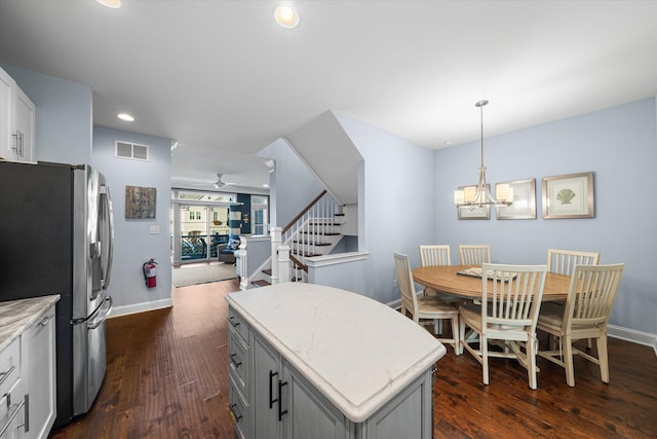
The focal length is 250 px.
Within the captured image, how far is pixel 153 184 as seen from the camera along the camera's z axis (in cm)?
371

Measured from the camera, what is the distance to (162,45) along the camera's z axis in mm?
1855

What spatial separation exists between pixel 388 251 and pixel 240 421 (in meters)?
2.81

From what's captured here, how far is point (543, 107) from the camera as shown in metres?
2.88

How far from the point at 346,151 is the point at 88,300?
3.00 metres

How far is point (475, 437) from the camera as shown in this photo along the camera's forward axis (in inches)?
60.8

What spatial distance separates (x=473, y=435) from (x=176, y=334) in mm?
3068

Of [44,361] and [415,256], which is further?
[415,256]

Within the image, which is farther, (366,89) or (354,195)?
(354,195)

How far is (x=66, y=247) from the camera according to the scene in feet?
5.29

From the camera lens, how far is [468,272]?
8.67 ft

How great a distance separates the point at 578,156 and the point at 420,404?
152 inches

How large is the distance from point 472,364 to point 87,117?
170 inches

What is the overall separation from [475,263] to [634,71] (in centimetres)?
236

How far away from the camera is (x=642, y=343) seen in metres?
2.66

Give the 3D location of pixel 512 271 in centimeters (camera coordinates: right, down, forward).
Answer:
(145, 41, 195)

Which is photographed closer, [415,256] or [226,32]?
[226,32]

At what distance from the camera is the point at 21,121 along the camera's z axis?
187cm

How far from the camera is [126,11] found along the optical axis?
155cm

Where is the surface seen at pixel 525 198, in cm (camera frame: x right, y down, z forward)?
(279, -29, 353)

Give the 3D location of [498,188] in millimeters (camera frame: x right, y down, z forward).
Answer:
(1793, -325, 2617)

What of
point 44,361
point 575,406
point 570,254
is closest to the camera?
point 44,361

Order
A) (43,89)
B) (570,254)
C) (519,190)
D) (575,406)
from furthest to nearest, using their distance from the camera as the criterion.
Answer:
(519,190) > (570,254) > (43,89) > (575,406)
